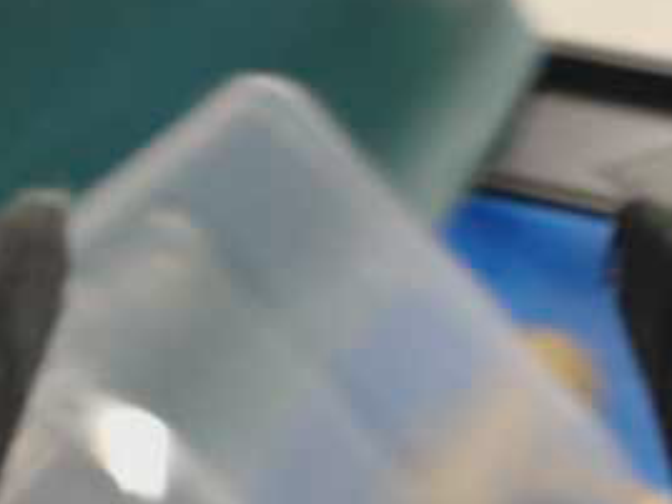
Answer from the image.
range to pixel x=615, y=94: 87.3 centimetres.
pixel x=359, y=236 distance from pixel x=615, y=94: 40.1 centimetres.
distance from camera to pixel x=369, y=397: 51.9 centimetres.
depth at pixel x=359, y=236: 50.8 centimetres.
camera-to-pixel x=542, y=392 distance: 50.3 centimetres.
